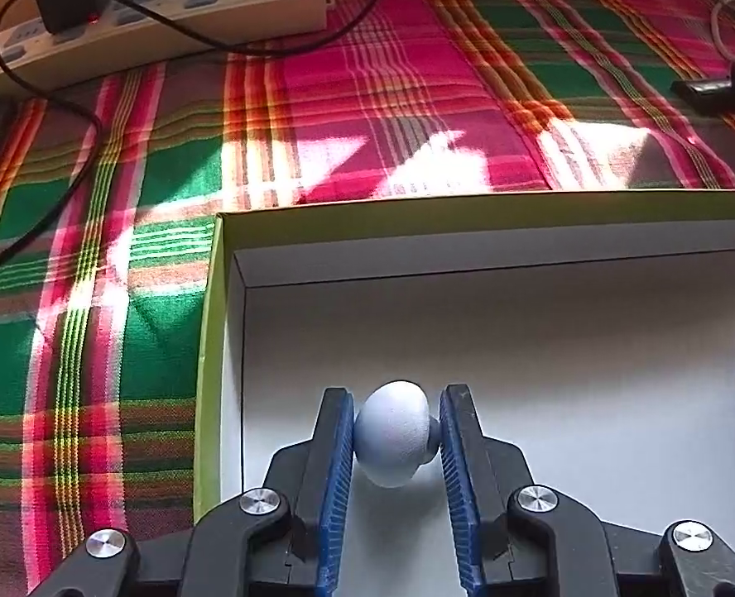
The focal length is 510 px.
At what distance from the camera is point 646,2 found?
12.54 inches

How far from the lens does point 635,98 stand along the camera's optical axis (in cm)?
23.3

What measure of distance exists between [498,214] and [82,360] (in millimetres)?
138

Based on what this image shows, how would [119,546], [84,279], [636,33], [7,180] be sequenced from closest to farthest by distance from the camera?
[119,546] → [84,279] → [7,180] → [636,33]

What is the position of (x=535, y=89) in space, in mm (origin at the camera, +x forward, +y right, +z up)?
(231, 84, 104)

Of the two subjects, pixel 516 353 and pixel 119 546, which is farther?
pixel 516 353

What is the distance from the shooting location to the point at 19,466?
127 millimetres

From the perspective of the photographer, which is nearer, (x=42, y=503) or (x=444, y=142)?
(x=42, y=503)

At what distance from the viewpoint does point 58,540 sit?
116 mm

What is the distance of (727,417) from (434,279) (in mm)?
109

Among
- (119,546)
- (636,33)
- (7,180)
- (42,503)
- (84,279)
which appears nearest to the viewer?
(119,546)

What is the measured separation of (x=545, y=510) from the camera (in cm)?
7.4

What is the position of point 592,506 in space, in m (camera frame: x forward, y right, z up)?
(0.122, 0.060, -0.058)

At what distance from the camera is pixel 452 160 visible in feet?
0.65

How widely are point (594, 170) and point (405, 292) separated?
105 millimetres

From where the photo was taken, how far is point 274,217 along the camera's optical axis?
0.14m

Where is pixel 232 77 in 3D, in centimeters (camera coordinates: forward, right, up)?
(23.3, -6.9, 11.0)

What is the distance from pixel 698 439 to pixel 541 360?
0.06m

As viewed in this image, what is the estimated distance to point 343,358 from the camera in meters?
0.15

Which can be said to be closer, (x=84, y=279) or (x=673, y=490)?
(x=673, y=490)

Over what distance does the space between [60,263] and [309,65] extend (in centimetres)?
15.3

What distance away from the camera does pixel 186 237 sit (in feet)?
0.57
